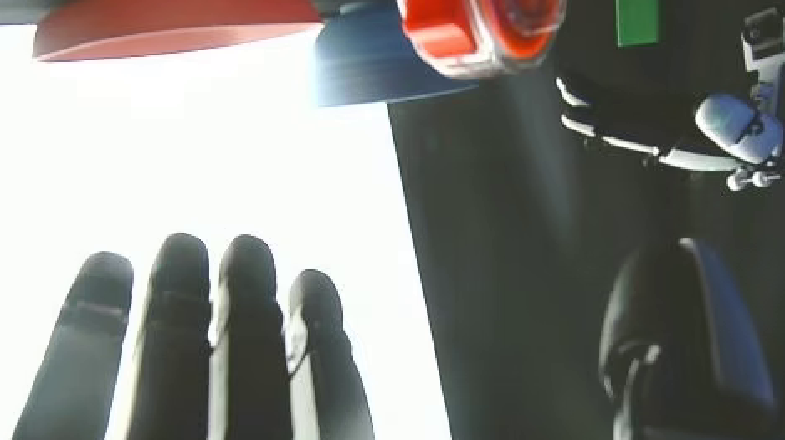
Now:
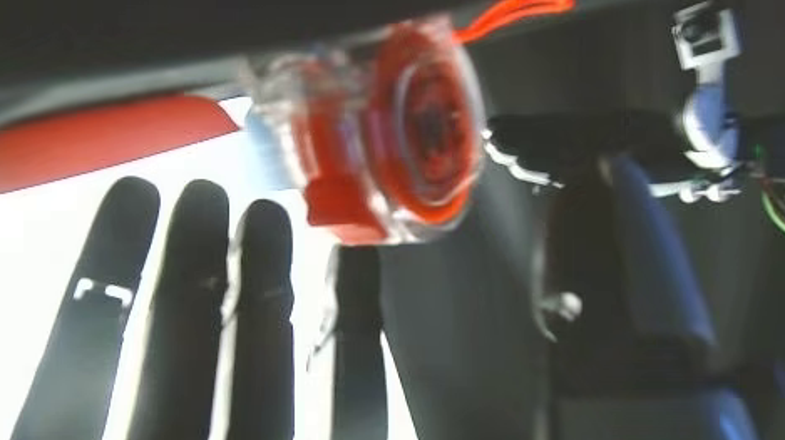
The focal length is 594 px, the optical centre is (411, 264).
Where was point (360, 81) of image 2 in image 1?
out of view
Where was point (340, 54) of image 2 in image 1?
out of view
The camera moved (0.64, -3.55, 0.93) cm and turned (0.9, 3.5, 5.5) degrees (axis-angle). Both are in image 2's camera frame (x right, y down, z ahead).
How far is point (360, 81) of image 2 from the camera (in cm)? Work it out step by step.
In image 1: out of view, so can't triangulate
Depth by eye: about 9.1 cm
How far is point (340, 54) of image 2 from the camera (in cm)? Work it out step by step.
In image 1: out of view, so can't triangulate
Depth by eye: about 8.9 cm
